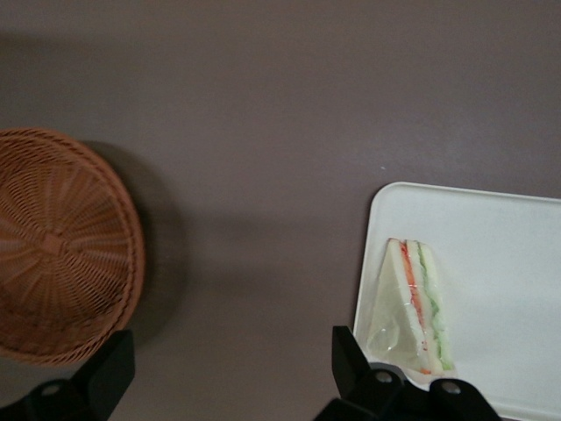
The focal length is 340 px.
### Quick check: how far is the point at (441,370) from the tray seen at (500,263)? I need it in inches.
6.3 in

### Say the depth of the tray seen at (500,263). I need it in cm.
39.8 cm

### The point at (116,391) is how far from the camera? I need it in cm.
12.5 cm

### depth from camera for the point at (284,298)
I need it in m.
0.436 m

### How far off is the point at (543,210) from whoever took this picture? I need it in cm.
38.7 cm

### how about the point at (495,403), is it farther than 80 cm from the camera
no

